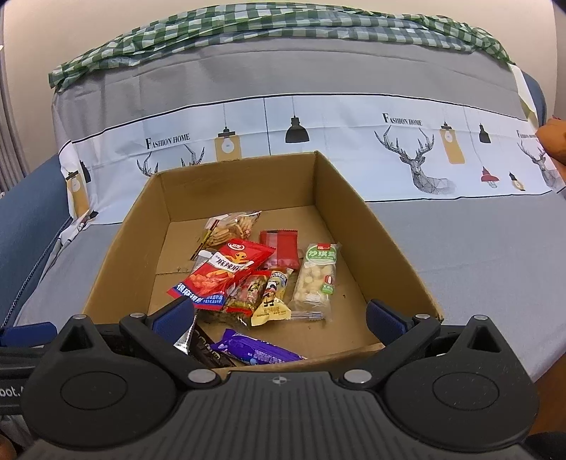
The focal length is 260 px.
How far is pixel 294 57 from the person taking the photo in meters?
0.547

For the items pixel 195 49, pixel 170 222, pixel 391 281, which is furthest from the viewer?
pixel 195 49

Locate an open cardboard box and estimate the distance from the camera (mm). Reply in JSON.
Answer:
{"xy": [374, 226], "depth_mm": 256}

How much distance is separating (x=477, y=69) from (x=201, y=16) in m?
0.899

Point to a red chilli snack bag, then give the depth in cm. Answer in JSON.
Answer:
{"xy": [226, 268], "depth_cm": 29.8}

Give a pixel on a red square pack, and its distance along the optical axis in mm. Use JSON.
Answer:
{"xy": [281, 247], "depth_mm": 367}

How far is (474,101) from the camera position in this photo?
603mm

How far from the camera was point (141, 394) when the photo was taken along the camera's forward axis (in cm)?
4.6

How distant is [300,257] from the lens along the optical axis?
0.363 meters

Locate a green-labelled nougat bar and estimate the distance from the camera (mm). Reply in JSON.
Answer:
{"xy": [316, 279], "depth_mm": 292}

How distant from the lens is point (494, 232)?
1.362 feet

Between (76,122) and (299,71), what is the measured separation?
610 mm

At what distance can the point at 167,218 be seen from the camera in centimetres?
43.9

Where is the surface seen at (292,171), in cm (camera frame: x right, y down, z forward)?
(1.9, -10.9, 42.9)

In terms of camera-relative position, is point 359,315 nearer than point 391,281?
No

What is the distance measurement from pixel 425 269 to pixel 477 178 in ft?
1.436

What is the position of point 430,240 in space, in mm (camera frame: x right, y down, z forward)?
(264, 6, 413)

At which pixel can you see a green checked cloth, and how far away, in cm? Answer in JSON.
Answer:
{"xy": [247, 32], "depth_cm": 50.5}

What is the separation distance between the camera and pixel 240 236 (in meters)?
0.356

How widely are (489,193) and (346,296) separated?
22.43 inches

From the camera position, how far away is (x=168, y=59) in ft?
1.658

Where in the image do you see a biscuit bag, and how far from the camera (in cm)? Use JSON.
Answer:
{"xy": [230, 228], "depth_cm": 35.5}
